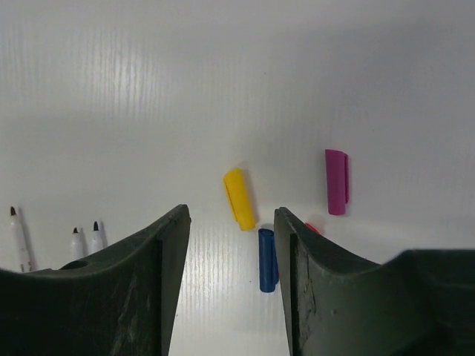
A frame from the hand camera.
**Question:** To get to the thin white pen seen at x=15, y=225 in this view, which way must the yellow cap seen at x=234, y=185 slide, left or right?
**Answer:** left

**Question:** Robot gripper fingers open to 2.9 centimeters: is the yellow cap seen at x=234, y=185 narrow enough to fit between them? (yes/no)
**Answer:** Yes.

